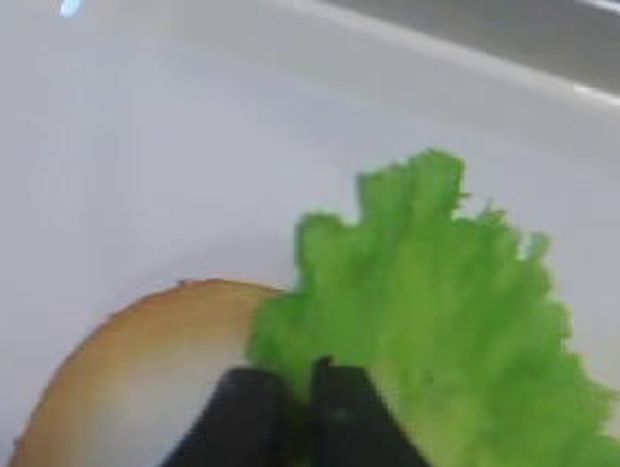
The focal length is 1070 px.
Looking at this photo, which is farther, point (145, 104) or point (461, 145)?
point (145, 104)

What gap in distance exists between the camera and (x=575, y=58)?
215 mm

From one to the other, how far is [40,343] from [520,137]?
0.387 feet

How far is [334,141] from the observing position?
23.5cm

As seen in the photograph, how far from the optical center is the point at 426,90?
9.08 inches

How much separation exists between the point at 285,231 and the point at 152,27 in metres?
0.06

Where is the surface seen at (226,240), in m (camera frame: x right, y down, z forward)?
(-0.019, 0.001, 0.238)

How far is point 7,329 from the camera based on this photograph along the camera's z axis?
0.823 ft

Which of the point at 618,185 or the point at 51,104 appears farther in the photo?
the point at 51,104

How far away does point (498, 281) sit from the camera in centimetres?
15.2

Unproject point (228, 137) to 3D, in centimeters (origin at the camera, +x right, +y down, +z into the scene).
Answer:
(-1.9, -2.2, 24.4)

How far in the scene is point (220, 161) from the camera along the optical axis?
243 mm

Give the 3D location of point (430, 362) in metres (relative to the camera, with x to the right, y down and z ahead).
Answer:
(0.016, 0.017, 0.145)

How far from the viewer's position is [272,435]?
3.98 inches

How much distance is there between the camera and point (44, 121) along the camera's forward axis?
0.26 meters

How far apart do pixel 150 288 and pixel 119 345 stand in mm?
24

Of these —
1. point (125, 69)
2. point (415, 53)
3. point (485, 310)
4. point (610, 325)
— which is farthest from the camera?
point (125, 69)

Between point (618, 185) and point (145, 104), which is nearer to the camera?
point (618, 185)

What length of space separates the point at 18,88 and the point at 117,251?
53 mm

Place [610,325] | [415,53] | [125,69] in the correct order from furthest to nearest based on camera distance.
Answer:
[125,69], [415,53], [610,325]

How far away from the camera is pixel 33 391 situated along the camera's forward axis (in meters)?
0.24

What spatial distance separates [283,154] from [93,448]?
75mm

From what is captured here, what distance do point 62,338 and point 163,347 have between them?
40mm
